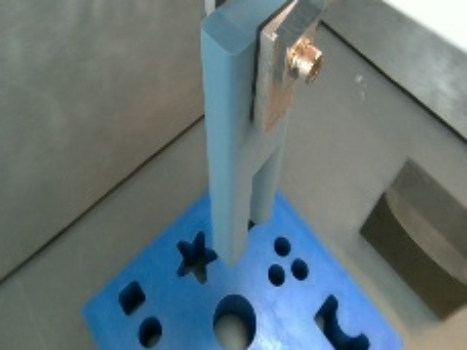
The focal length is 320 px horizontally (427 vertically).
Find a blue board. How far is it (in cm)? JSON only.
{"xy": [318, 342], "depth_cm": 31.4}
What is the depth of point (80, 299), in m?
0.370
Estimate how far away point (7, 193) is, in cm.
36.7
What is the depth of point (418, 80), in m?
0.541
